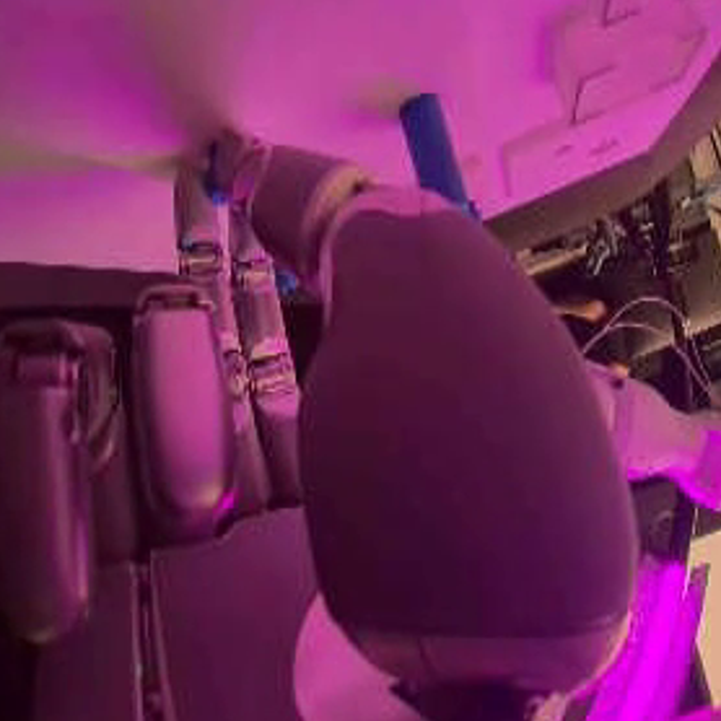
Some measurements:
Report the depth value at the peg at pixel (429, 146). 11.0 cm.
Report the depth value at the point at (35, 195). 9.2 cm.
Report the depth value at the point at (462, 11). 8.7 cm.
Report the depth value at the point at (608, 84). 10.9 cm.
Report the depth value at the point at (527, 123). 16.7 cm.
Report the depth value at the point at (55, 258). 13.6 cm.
